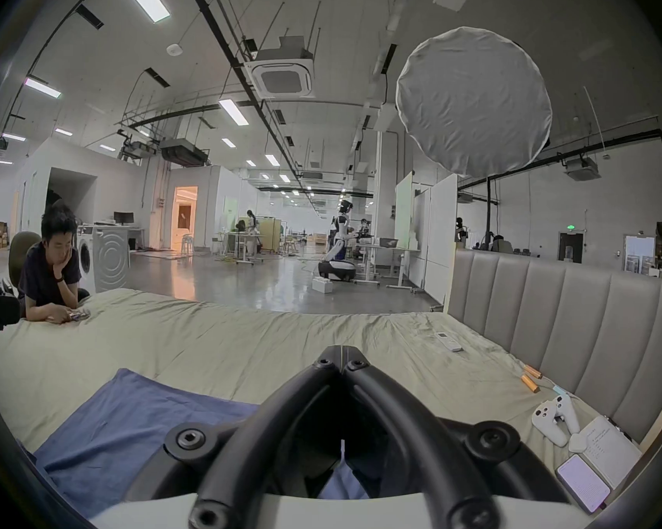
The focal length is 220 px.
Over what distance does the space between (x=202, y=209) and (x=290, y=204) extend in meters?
2.903

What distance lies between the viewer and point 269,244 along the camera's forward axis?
6.733 meters

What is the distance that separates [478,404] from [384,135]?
6.632m

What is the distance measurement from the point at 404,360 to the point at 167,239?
7866 mm

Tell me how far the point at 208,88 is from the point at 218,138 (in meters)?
2.737

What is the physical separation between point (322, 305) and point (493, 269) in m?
2.203

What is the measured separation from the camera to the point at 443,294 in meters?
2.560

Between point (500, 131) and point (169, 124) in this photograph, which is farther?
point (169, 124)

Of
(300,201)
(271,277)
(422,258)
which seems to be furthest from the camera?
(300,201)

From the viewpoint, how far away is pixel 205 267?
4.462m

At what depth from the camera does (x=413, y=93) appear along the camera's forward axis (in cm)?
85.8

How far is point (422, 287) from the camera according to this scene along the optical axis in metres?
3.412

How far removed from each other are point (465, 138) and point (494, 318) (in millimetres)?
893

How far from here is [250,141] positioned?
6.505 meters

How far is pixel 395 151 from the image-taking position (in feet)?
18.174

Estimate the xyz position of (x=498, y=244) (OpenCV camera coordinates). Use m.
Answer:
(3.133, -0.337, 3.319)

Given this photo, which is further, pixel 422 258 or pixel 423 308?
pixel 422 258

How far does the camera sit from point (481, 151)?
2.833 feet

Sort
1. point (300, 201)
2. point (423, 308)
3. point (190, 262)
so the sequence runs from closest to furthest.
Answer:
point (423, 308) → point (190, 262) → point (300, 201)

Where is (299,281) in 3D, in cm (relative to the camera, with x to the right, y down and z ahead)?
(-58.6, 31.0, 399.7)

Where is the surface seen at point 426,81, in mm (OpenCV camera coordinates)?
(464, -911, 766)

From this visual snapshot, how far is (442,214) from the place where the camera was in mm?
2711

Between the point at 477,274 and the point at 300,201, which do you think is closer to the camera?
the point at 477,274
